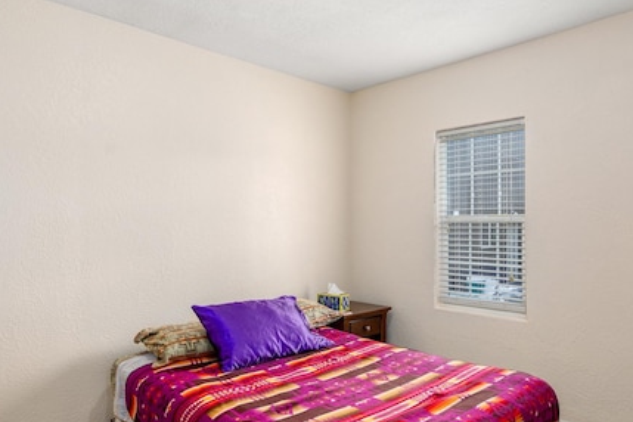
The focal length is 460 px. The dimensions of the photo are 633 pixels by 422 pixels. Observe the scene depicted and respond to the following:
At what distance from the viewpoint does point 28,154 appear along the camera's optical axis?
2.55 meters

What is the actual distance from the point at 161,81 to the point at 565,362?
3.18 m

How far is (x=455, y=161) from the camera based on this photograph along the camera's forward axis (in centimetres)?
359

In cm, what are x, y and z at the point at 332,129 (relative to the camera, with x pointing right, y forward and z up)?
(15, 418, 74)

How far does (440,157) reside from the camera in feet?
12.0

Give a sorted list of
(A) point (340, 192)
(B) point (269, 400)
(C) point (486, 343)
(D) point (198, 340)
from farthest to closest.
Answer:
(A) point (340, 192) → (C) point (486, 343) → (D) point (198, 340) → (B) point (269, 400)

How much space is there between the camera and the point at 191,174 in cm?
320

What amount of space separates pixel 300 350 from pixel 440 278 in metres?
1.42

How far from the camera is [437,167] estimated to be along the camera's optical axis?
363cm

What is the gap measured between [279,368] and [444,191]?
1.97 m

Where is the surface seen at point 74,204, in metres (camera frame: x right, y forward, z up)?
(-1.40, 2.69, 0.04)

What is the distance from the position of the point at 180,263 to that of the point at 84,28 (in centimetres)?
154

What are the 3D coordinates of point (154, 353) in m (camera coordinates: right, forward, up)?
(-0.92, 2.62, -0.81)

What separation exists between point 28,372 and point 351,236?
264 cm

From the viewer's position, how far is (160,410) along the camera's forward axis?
2125mm

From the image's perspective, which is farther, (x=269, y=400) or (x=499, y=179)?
(x=499, y=179)

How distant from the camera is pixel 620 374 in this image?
2.63 m

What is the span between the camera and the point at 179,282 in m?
3.10

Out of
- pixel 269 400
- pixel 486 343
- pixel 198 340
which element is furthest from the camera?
pixel 486 343

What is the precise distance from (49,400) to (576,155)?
3.42 metres

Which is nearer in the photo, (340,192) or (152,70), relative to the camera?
(152,70)

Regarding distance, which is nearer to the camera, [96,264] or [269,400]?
[269,400]

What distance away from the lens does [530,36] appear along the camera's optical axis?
3.00 meters
